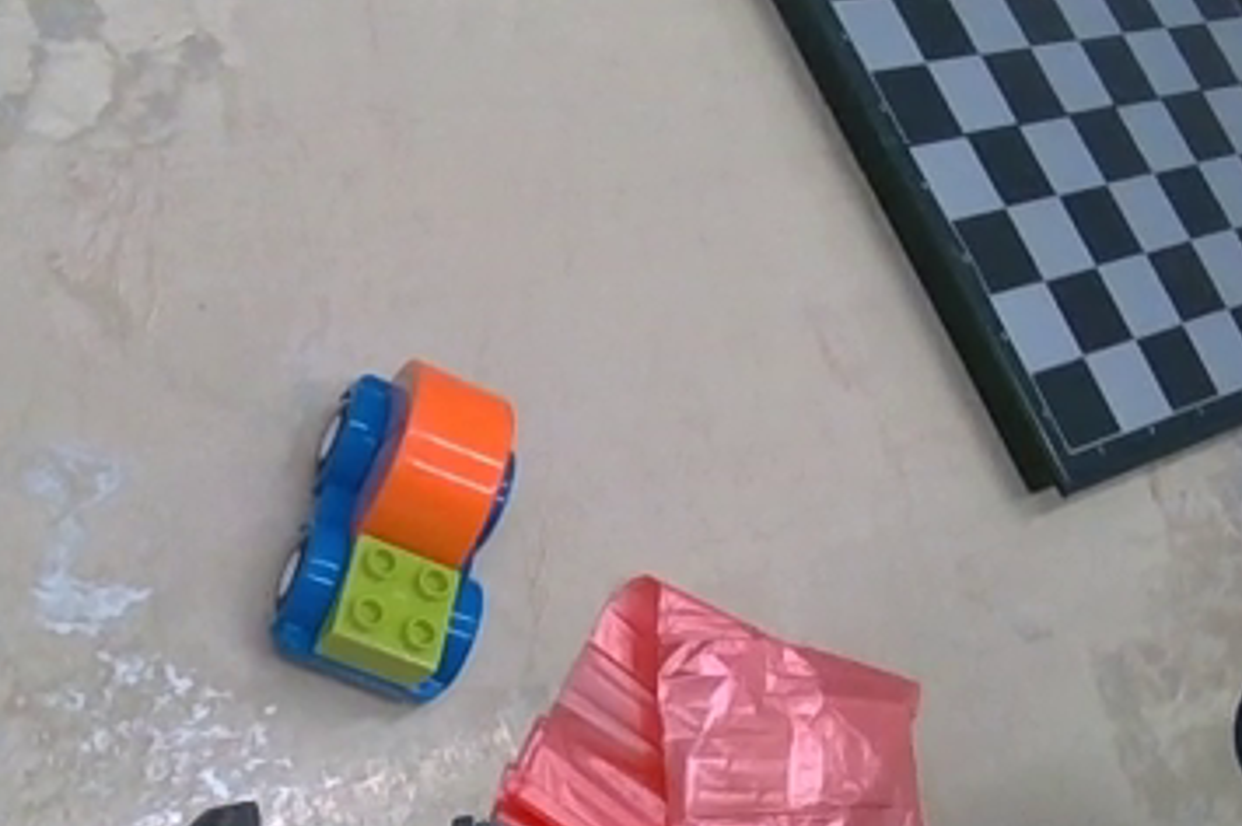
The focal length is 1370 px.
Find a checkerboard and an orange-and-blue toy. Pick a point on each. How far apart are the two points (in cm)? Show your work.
Checkerboard: pixel (1156, 257), depth ≈ 60.4 cm
Orange-and-blue toy: pixel (379, 603), depth ≈ 37.9 cm
Offset across the image ≈ 37.3 cm
Depth offset = 60.4 - 37.9 = 22.5 cm
Straight-line distance = √(offset across the image² + depth offset²) = √(37.3² + 22.5²) = 43.6 cm
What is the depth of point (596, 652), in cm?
44.8
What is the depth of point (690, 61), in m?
0.558
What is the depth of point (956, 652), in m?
0.512
